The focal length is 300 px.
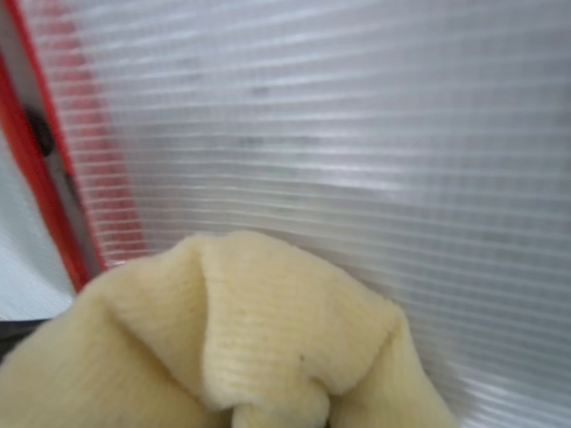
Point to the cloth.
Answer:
(261, 357)

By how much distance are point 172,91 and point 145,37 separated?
0.44 inches

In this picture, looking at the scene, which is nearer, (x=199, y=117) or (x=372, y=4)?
(x=372, y=4)

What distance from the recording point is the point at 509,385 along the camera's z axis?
73 mm

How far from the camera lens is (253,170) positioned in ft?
0.239

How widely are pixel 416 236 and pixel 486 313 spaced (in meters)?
0.023

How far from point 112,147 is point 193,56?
38 millimetres

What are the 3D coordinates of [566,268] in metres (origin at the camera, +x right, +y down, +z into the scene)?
(0.052, 0.010, 0.057)

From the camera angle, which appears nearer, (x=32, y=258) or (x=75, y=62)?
(x=75, y=62)

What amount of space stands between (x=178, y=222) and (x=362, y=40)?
0.213ft

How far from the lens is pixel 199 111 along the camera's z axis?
71 millimetres

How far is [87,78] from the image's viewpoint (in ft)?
0.251

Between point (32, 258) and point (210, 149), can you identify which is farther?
point (32, 258)

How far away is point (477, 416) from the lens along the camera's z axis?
8.1 centimetres

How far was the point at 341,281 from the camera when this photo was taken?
6.8cm

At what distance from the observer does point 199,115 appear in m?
0.071

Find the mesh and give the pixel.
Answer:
[431, 150]

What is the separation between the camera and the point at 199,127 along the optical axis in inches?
2.86

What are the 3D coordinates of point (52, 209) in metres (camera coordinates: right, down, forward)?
(-0.081, -0.001, 0.100)
